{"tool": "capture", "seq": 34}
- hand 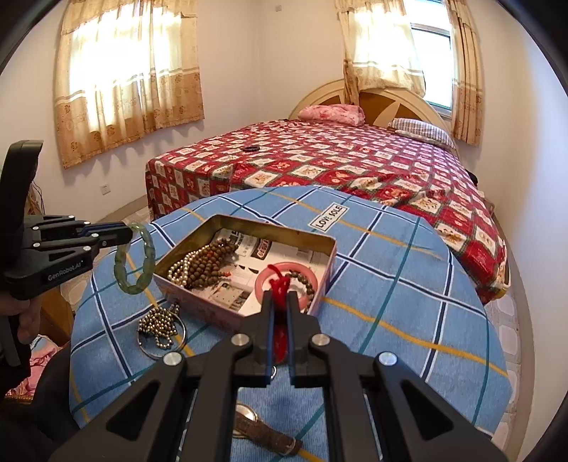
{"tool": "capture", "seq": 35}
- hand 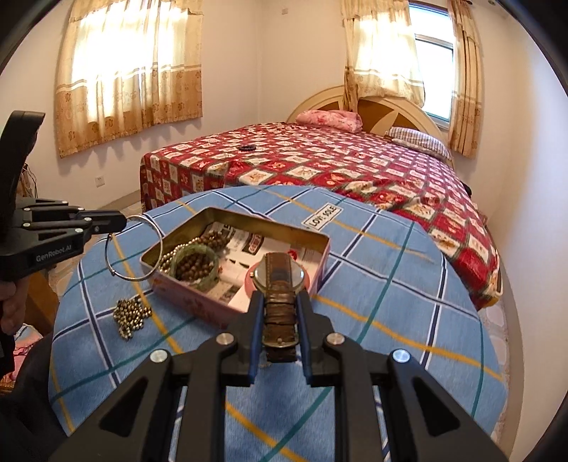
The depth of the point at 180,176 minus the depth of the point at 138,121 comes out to -59.2cm.
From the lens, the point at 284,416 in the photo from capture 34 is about 14.6cm away.
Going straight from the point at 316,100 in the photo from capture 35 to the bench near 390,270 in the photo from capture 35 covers 247.9cm.
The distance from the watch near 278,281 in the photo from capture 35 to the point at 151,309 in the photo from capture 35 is 19.2cm.
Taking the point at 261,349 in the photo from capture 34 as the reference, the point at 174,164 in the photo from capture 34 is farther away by 78.7cm.
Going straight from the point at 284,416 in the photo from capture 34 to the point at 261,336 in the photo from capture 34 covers 13.5cm.
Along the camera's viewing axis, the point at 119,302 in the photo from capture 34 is 23.8cm out.
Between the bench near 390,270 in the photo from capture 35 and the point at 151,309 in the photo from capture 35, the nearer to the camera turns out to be the point at 151,309 in the photo from capture 35.
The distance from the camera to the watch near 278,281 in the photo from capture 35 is 12.2cm.
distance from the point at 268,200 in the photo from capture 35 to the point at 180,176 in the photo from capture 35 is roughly 57.5cm
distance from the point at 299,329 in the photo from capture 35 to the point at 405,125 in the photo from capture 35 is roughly 236.4cm
